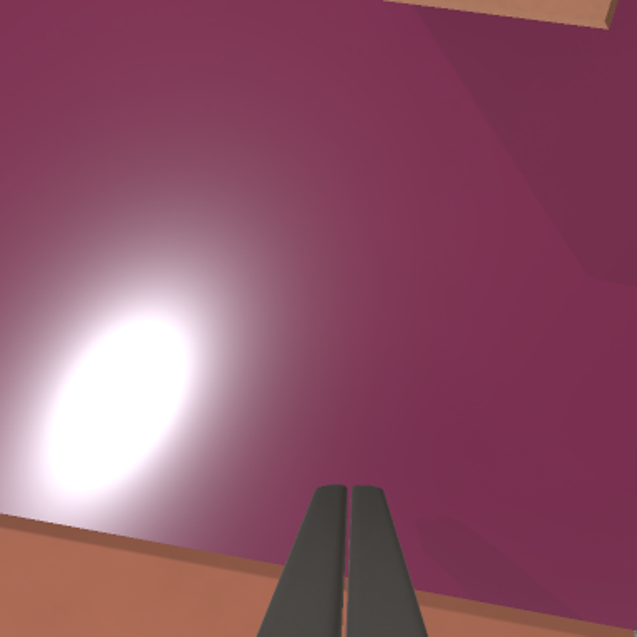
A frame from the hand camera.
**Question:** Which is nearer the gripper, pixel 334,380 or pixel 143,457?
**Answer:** Should be pixel 334,380.

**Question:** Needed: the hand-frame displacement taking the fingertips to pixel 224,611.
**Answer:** The fingertips need to go 8.2 cm left, 23.4 cm down and 13.3 cm forward.

